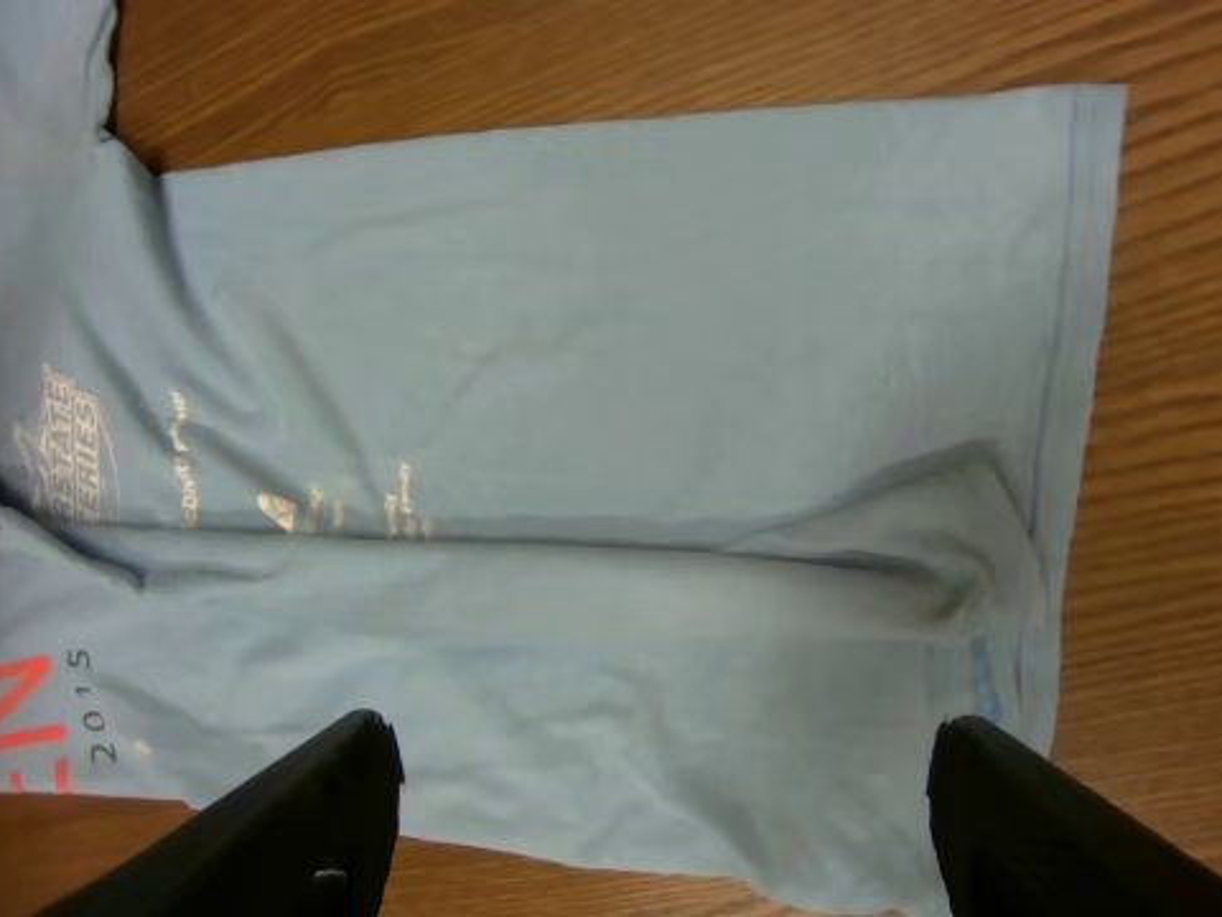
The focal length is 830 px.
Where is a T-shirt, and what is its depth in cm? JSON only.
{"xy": [525, 436], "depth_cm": 33.7}
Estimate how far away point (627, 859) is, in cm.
34.4
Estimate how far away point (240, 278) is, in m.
0.363
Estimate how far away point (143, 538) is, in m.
0.387
